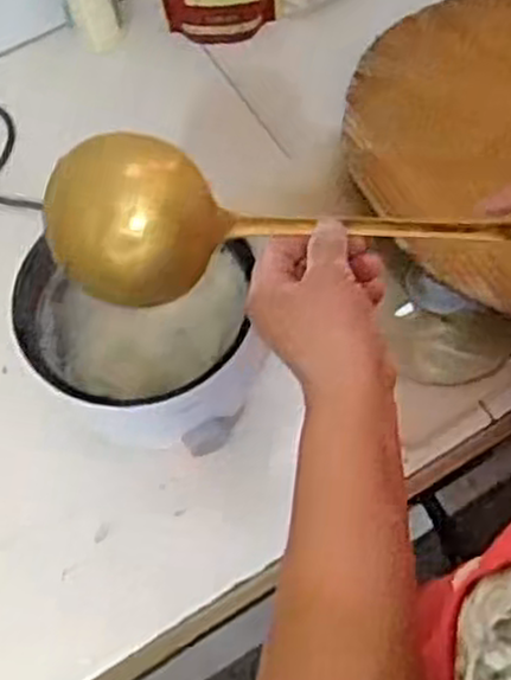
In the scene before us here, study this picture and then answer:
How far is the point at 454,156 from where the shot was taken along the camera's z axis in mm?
750

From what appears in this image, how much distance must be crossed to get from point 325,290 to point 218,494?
0.911ft

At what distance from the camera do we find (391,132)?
75.8cm

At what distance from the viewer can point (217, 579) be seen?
68.8cm

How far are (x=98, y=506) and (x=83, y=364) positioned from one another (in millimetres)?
133

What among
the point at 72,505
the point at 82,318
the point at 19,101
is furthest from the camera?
the point at 19,101

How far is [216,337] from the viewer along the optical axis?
68.3 centimetres

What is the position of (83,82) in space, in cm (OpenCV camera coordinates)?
(-17.3, -26.0, 90.9)

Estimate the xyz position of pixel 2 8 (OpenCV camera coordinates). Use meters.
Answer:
(-0.273, -0.359, 0.975)

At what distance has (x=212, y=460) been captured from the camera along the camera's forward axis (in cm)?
71.7

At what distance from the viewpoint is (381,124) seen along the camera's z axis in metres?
0.760

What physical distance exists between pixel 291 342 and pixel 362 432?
0.066 m

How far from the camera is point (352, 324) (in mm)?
472

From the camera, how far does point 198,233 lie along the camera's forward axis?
51.6cm

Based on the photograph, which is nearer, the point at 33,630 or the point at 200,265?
the point at 200,265

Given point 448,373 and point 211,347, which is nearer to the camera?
point 211,347

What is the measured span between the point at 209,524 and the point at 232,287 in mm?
182

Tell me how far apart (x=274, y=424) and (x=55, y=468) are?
0.180 m

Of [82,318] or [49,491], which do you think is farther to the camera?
[49,491]

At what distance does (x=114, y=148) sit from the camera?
51.5 centimetres

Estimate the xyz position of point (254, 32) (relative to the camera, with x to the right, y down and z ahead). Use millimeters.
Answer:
(-1, -310, 902)

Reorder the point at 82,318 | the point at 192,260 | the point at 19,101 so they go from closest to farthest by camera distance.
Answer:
the point at 192,260, the point at 82,318, the point at 19,101

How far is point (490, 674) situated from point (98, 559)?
0.501m
